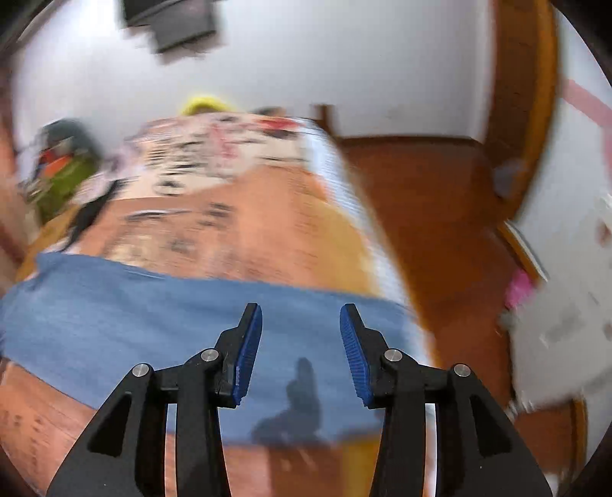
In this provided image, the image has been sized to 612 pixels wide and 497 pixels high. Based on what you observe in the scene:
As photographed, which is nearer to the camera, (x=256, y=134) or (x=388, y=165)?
(x=256, y=134)

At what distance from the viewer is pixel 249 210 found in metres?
0.311

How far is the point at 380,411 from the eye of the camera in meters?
0.159

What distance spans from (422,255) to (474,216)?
0.479m

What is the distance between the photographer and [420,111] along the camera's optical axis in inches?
53.08

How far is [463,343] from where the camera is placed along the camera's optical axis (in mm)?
638

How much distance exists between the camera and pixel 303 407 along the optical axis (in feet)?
0.524

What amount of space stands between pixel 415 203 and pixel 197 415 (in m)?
1.282

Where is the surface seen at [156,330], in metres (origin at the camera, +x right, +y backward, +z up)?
(-0.139, -0.194, -0.075)

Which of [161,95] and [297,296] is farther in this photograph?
[161,95]

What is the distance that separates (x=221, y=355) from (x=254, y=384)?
0.117m

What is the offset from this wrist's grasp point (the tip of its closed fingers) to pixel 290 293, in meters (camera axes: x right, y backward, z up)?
(-0.008, -0.093, -0.001)

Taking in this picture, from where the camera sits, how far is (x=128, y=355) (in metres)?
0.170

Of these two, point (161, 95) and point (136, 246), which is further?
point (161, 95)

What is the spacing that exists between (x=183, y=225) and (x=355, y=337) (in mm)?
324

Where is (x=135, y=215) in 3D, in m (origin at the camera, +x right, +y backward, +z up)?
(-0.288, -0.345, 0.069)

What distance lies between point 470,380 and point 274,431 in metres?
0.152

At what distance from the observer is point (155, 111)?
112.9cm

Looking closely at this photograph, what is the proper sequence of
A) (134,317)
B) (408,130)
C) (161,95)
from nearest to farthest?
(134,317) < (161,95) < (408,130)

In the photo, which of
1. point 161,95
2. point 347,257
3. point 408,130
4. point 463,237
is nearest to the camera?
point 347,257

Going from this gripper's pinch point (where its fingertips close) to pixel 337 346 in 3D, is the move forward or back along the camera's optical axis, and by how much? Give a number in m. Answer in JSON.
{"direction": "forward", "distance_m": 0.067}

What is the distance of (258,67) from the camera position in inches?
41.98

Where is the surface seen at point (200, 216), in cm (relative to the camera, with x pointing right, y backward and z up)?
(-15.1, -34.2, 6.0)

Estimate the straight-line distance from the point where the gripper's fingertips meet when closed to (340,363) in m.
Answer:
0.089

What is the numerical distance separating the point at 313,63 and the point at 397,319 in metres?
1.488

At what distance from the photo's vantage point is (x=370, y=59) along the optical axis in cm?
105.6

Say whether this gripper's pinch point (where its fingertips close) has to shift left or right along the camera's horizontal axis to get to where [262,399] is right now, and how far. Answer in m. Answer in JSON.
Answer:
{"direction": "left", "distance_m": 0.029}
